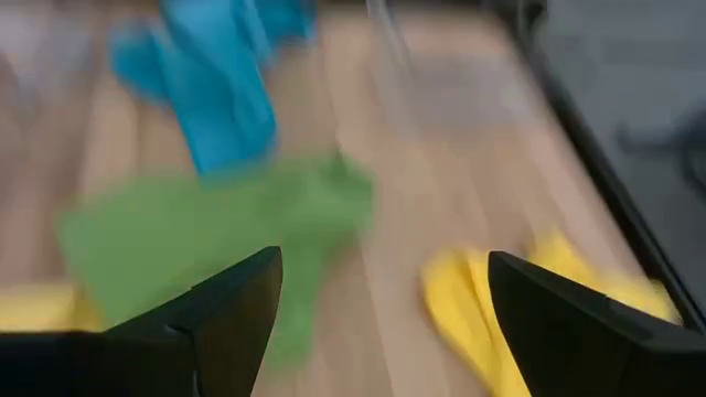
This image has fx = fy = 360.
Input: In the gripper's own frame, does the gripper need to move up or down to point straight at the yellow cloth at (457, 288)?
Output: It's down.
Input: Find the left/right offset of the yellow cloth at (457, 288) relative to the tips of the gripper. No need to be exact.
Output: 3 inches right, approximately.
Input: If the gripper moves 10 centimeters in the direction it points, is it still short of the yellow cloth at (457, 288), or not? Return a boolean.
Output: True
